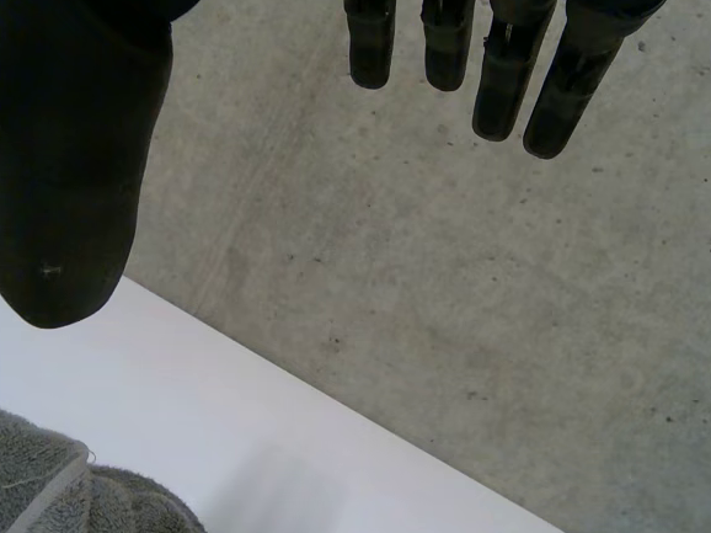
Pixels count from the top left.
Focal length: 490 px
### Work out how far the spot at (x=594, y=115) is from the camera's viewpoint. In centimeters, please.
59.8

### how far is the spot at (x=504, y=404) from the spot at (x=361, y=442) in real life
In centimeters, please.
20.4

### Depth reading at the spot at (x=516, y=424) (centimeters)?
66.9

